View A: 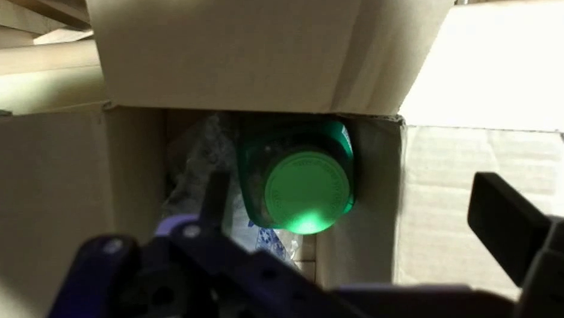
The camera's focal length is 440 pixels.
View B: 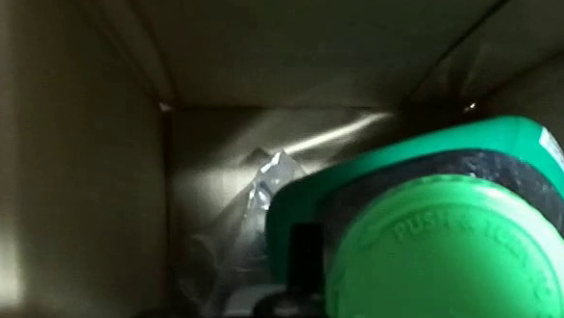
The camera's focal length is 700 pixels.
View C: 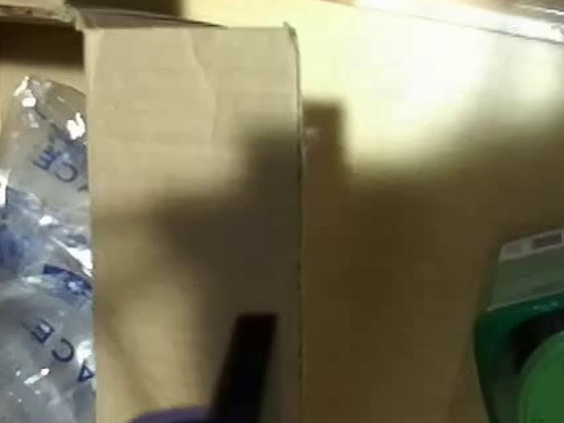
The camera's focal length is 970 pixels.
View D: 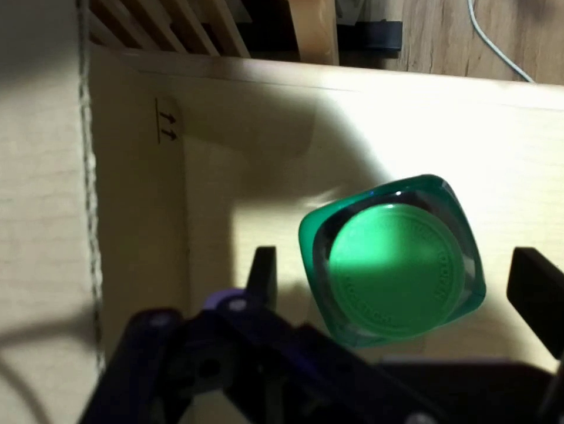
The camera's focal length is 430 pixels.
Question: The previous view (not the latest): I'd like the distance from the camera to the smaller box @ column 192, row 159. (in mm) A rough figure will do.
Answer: 296 mm

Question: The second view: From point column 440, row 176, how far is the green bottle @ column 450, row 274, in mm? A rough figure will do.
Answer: 22 mm

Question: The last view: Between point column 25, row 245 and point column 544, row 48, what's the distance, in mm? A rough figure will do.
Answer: 1298 mm

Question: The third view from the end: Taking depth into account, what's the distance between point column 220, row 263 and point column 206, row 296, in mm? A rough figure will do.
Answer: 16 mm

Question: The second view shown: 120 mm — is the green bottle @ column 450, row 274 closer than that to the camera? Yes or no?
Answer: No

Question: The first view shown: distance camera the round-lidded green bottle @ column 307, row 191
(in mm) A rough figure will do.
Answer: 299 mm

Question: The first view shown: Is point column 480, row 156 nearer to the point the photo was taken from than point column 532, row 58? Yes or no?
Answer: Yes

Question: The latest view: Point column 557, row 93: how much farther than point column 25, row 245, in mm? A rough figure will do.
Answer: 215 mm

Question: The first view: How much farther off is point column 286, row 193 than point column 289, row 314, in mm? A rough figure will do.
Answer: 216 mm

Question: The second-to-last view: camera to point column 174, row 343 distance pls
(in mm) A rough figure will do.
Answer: 309 mm

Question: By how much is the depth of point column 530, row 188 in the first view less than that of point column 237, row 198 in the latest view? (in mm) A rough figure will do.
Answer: 141 mm

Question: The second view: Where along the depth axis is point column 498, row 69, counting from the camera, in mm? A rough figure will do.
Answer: 269 mm

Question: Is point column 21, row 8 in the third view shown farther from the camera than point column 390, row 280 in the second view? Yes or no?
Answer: Yes

